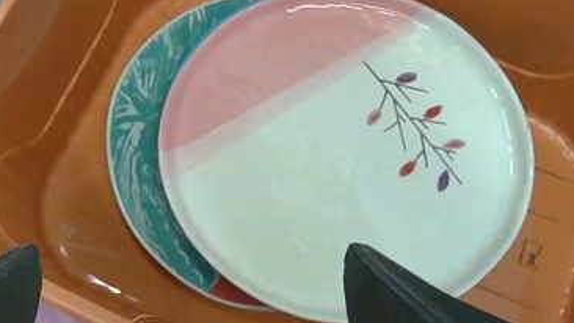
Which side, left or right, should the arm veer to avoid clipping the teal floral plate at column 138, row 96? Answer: right
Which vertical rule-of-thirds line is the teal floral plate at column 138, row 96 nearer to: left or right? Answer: left
